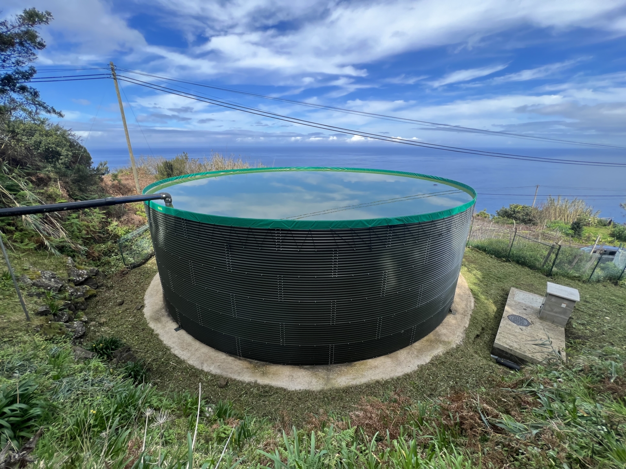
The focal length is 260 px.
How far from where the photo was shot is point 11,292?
6871mm

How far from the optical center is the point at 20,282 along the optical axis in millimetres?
7266

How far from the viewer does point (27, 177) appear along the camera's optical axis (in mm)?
10664

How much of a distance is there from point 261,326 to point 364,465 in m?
3.98

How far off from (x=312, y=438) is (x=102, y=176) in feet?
61.0

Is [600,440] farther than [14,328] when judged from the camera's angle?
No

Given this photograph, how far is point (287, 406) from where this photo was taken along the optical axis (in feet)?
17.3

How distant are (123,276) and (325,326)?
8.56 metres

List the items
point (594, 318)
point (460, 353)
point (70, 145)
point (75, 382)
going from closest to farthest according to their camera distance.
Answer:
point (75, 382), point (460, 353), point (594, 318), point (70, 145)

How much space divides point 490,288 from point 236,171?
11.5 m

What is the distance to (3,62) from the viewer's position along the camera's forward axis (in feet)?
37.2

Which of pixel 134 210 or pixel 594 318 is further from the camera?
pixel 134 210

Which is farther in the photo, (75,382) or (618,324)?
(618,324)

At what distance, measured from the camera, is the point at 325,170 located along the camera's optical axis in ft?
41.6

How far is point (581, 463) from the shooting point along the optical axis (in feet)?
6.79

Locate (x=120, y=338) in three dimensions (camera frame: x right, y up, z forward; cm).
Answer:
(-505, -274, 695)

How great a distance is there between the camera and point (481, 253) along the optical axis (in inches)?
523

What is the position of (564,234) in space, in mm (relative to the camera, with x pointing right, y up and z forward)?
(17218, 14, 18109)

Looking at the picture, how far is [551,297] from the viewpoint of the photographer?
7.38 meters

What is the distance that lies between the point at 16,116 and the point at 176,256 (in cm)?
1283

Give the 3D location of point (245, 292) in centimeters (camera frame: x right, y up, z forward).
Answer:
(-149, -128, 582)

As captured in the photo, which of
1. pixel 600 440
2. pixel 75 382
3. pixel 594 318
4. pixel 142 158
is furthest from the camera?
pixel 142 158

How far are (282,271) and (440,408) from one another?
134 inches
